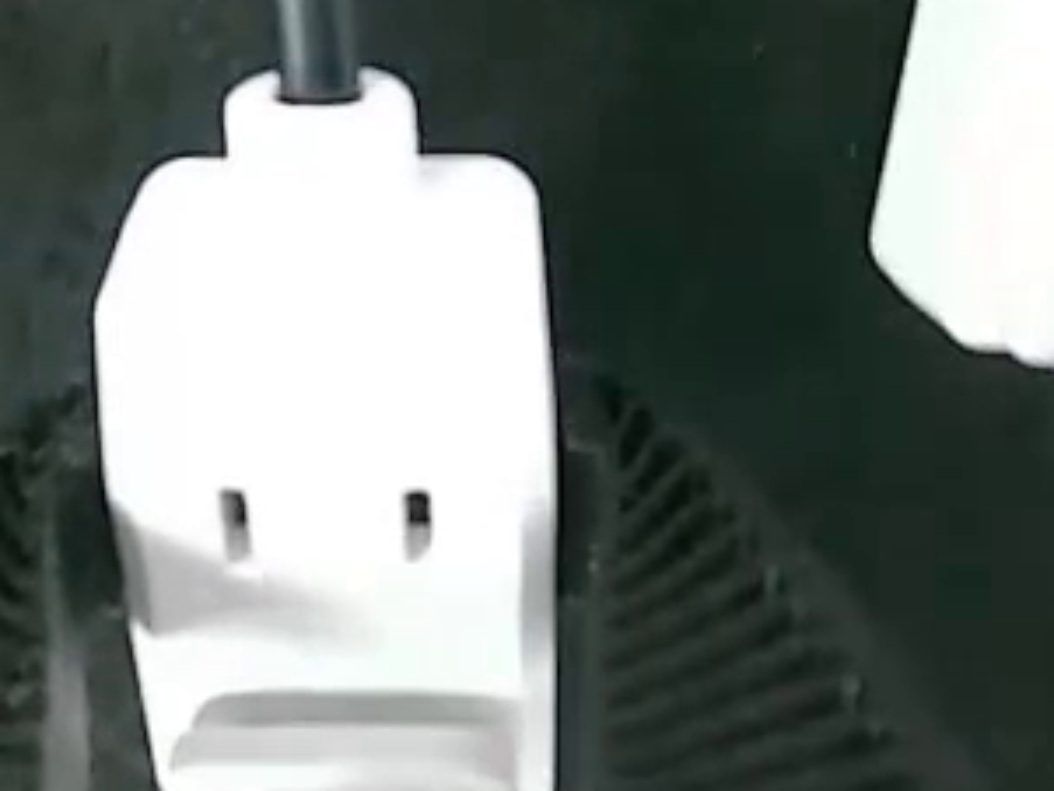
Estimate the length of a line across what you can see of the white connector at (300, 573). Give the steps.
True size ≈ 3.1 cm
Endpoints: (128, 582), (552, 561)
Apparent size = √((552 − 128)² + (582 − 561)²) = 425 px
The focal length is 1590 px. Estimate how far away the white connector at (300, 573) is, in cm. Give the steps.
Distance = focal length × true size ÷ apparent size = 1590 × 3.1 ÷ 425 = 11.6 cm
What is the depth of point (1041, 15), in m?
0.13
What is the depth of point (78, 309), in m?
0.15
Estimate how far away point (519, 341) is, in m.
0.11
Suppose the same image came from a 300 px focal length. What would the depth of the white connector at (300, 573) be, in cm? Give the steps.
Distance = focal length × true size ÷ apparent size = 300 × 3.1 ÷ 425 = 2.2 cm
